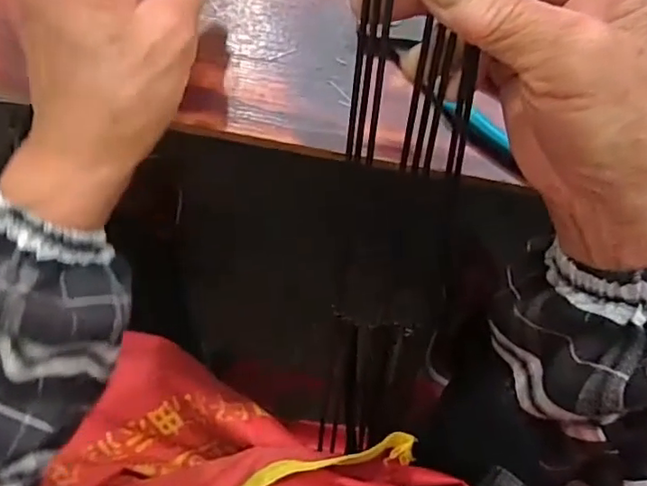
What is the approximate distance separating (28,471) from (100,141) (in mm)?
144

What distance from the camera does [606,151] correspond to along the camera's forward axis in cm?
18.4

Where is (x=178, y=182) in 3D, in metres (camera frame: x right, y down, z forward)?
(-0.216, -0.093, 0.873)

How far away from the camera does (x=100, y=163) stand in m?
0.244

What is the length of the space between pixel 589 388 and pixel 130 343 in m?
0.351

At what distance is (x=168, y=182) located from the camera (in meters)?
0.873

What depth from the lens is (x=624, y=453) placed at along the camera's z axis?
0.834ft

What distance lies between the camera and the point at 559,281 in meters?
0.249

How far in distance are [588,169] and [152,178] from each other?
30.19 inches

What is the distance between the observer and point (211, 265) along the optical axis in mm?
882

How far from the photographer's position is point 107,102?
232 millimetres

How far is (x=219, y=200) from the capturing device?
0.863 m

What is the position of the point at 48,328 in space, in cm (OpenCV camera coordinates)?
(-10.4, 3.1, 22.7)

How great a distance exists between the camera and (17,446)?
0.239 m

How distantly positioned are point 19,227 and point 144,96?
7.2 centimetres

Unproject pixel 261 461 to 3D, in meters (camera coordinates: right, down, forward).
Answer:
(-0.039, 0.134, 0.374)

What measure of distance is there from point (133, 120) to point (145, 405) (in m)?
0.291
